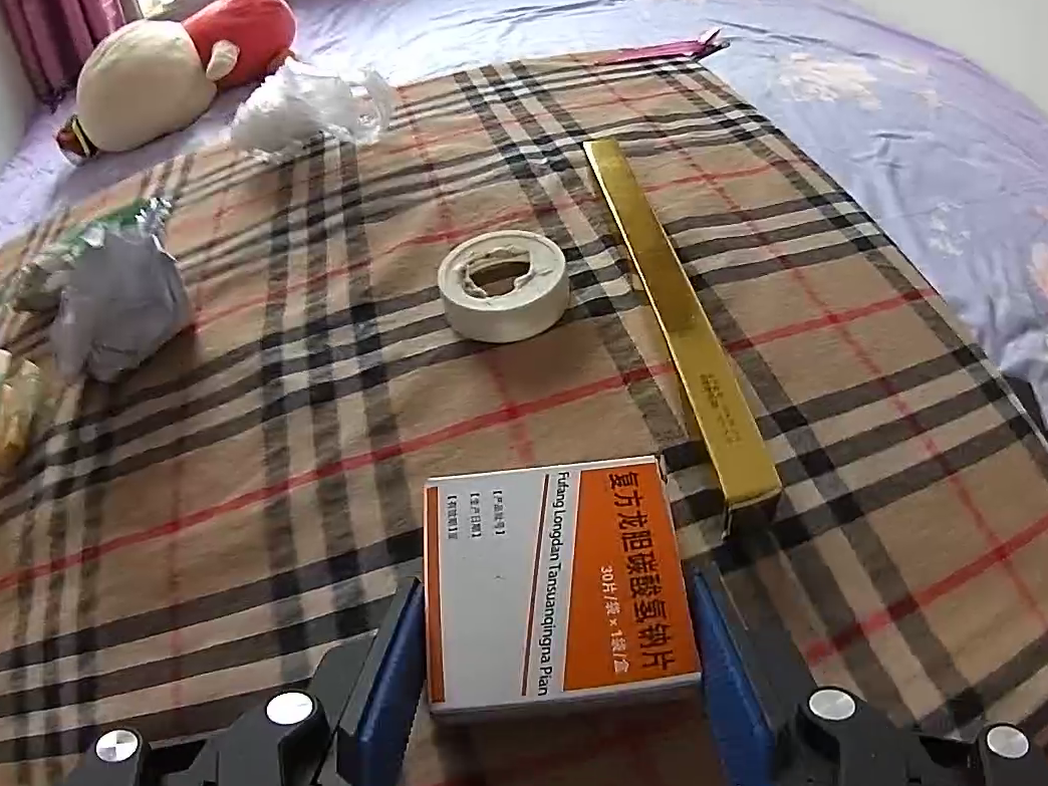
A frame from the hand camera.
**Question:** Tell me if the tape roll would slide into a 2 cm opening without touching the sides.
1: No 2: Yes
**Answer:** 1

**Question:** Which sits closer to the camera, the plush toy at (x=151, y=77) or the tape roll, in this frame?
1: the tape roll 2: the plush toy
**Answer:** 1

